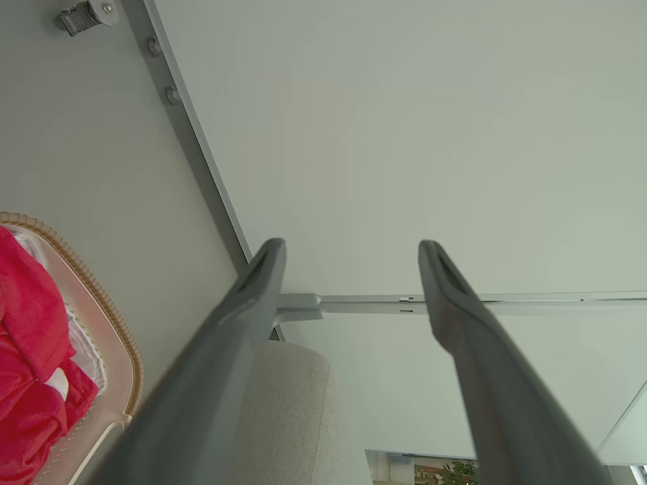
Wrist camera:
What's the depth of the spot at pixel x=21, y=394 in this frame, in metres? 0.346 m, roughly.
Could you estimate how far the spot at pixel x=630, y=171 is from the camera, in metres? About 0.564 m from the camera.
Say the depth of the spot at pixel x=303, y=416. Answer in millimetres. Somewhere near 605 mm.
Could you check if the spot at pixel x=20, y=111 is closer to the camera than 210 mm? no
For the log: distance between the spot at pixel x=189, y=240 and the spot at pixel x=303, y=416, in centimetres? My estimate is 45.3 cm.
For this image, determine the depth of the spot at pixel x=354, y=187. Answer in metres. Maybe 0.712 m.
